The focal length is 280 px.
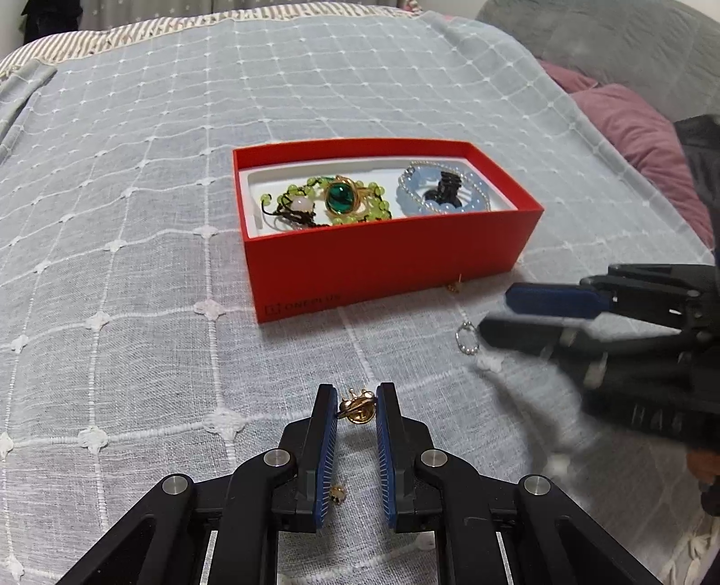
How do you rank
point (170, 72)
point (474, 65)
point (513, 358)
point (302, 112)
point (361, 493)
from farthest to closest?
point (474, 65)
point (170, 72)
point (302, 112)
point (513, 358)
point (361, 493)

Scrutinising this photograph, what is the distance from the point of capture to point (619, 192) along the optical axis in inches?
14.38

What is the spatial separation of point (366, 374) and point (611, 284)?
13.3 centimetres

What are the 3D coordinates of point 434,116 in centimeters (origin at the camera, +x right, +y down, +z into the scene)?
(11.7, -29.2, 44.4)

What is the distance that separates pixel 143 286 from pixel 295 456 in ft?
0.503

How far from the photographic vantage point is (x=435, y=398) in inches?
5.87

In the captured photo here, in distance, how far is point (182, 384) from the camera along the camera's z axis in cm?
13.3

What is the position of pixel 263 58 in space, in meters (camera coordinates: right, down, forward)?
(-0.203, -0.517, 0.527)

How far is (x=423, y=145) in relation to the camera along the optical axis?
21.8 centimetres

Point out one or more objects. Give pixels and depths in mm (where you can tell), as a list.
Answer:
- red box (387,261): 166 mm
- small gold earring (357,407): 121 mm
- green-stone ring (340,197)
- green bead bracelet (378,209)
- thin silver ring (466,338)
- tiny gold earring (453,287): 202 mm

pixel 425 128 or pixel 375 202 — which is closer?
pixel 375 202

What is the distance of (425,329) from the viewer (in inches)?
6.97

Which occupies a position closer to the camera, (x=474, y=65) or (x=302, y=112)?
(x=302, y=112)

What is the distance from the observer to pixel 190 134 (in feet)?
1.023

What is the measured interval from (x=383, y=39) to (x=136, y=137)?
0.604 metres

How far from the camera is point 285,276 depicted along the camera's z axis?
5.82 inches

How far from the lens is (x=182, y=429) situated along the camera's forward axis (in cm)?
12.0

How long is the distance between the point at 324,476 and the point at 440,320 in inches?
4.98
